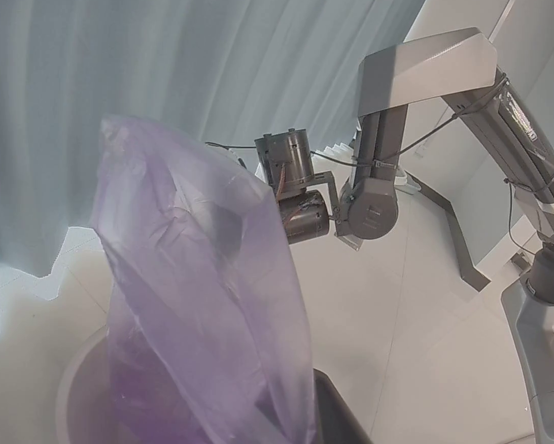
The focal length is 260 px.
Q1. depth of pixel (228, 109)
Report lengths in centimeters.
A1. Approximately 72.3 centimeters.

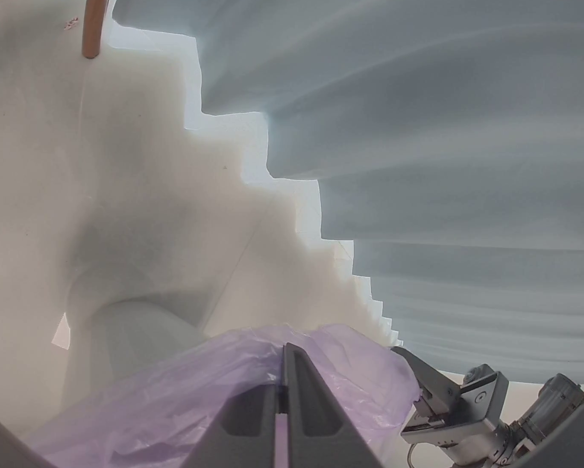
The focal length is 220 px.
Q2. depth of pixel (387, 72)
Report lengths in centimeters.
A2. Approximately 22.1 centimeters.

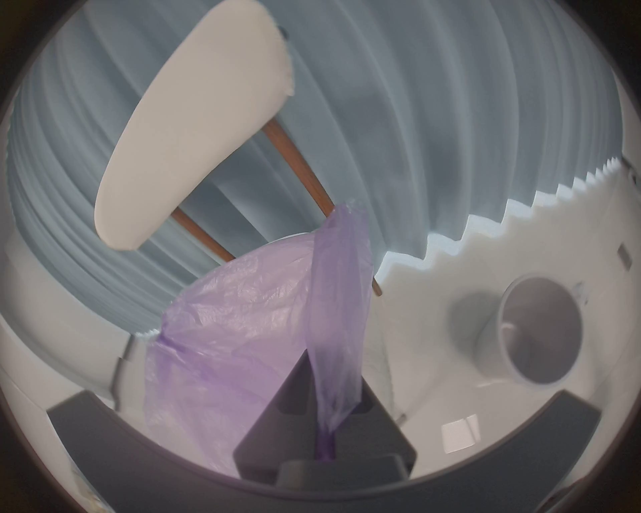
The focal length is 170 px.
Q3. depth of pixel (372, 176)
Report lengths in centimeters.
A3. Approximately 40.6 centimeters.

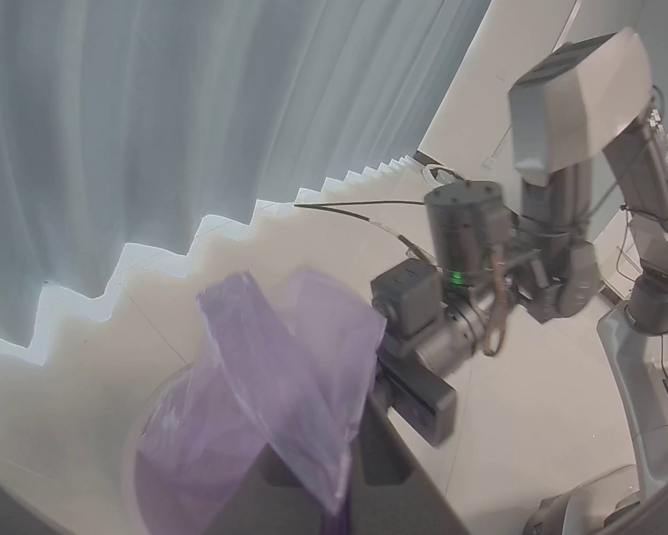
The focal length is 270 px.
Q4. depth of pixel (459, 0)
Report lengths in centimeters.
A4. Approximately 81.4 centimeters.

